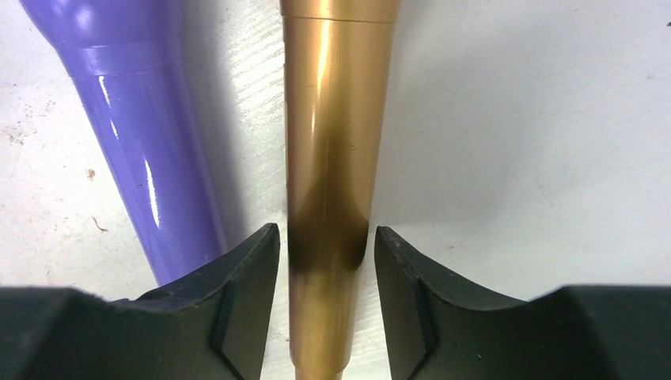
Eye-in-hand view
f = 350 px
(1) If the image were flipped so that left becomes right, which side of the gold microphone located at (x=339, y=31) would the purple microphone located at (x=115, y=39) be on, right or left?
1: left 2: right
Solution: 2
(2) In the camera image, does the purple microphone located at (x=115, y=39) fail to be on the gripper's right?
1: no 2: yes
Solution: 2
